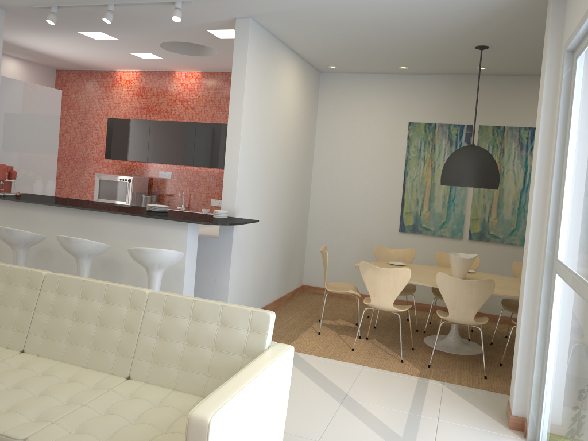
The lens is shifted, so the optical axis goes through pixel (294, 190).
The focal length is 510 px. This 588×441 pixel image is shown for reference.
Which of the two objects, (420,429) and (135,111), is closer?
(420,429)

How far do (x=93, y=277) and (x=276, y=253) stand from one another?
2.22 m

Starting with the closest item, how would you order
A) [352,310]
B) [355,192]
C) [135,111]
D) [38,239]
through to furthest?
1. [38,239]
2. [352,310]
3. [355,192]
4. [135,111]

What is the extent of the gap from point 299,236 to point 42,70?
211 inches

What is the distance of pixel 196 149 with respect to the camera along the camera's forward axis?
762 cm

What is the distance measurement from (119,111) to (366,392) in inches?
251

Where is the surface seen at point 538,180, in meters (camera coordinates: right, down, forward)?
(1.72, -0.07, 3.58)

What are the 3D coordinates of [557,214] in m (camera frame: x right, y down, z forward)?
(1.76, 0.16, 3.40)

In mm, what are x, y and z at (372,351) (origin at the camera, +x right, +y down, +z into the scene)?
(785, 1604, 5057)

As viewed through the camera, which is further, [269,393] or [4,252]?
[4,252]

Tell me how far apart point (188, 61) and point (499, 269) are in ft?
16.8

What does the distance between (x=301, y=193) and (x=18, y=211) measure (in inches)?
135

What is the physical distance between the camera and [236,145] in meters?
5.05

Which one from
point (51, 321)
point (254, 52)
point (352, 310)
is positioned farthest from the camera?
point (352, 310)

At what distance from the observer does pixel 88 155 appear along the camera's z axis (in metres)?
8.70

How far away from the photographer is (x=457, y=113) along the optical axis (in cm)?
673

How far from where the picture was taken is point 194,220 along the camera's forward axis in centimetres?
447

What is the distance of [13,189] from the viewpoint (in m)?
5.97

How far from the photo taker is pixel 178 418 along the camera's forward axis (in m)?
2.49

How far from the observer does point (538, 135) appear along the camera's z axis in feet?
11.8

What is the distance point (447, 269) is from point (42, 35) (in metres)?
5.83

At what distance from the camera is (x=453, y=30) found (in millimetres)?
4887

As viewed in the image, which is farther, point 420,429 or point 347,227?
point 347,227
